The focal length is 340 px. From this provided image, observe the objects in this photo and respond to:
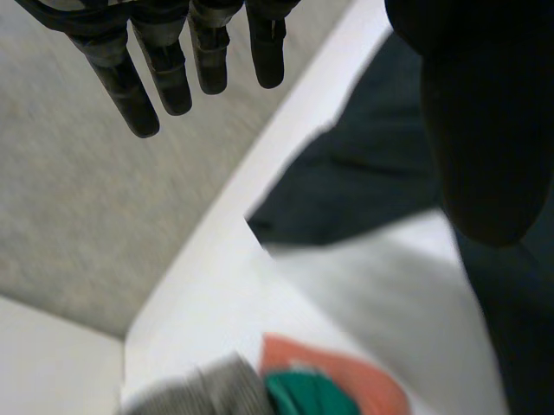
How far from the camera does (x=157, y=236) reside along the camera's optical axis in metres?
0.746

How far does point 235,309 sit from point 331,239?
170 millimetres

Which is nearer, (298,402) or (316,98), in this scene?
(298,402)

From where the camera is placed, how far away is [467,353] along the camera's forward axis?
0.729 feet

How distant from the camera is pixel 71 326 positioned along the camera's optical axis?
0.683 meters

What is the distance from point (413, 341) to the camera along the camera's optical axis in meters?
0.253

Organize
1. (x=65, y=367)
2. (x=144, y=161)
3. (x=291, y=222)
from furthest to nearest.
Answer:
(x=144, y=161) → (x=65, y=367) → (x=291, y=222)

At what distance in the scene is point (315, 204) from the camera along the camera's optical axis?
444 millimetres

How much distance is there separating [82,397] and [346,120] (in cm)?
59.3

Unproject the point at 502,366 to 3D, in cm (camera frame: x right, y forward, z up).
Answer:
(13.4, 20.1, -9.3)

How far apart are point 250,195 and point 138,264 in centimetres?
31.3

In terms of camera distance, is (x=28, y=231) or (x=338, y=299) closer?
(x=338, y=299)

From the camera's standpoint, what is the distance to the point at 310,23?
2.560 ft

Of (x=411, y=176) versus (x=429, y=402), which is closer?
(x=429, y=402)

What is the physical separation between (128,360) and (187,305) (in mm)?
201

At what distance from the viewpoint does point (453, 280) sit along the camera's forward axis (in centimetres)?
25.8

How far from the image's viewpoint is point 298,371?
0.832 feet

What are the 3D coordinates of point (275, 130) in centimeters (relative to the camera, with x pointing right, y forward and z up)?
(-0.5, 72.7, 17.0)

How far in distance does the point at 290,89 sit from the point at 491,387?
2.351ft

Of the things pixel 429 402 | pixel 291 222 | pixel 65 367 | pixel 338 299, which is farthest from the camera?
pixel 65 367

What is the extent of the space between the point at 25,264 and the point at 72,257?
0.080 metres

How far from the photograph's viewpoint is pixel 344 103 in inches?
20.54

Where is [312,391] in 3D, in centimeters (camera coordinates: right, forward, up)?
(2.4, 23.8, -12.8)
